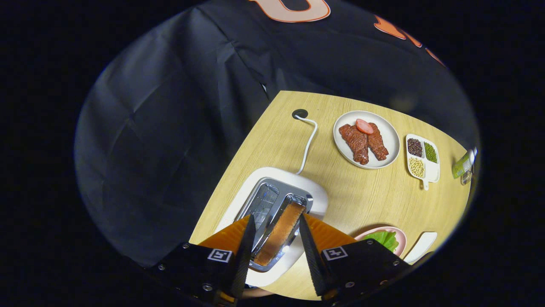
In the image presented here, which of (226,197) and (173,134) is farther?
(173,134)

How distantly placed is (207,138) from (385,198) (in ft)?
2.640

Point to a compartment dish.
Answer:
(421,160)

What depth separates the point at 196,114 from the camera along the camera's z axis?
0.584m

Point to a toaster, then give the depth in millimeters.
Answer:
(276, 204), 171 millimeters

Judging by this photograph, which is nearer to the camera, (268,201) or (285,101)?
(268,201)

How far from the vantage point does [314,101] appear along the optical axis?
1.564ft

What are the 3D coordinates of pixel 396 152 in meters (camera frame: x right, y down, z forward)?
(0.326, -0.023, 0.274)

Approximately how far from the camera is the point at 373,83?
1.273ft

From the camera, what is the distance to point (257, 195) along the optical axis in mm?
189

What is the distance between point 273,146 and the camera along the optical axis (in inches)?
16.69

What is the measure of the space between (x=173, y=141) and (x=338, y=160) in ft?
2.259

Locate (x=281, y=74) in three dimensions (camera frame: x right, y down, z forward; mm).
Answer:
(32, -577, 691)

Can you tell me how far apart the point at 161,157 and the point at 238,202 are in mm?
584

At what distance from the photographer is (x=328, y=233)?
9.3cm

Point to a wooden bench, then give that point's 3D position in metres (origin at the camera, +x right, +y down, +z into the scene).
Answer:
(362,200), at (0.202, 0.112, 0.272)

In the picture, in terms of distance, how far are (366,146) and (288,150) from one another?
21.7cm

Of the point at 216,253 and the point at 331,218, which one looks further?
the point at 331,218

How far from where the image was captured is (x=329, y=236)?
0.285ft

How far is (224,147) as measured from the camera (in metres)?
0.798
